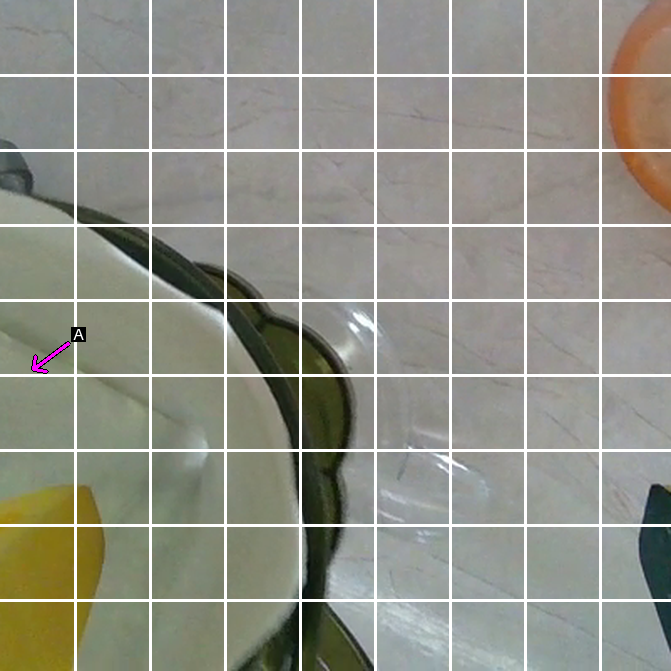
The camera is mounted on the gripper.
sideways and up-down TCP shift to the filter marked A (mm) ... left by 56 / up by 10
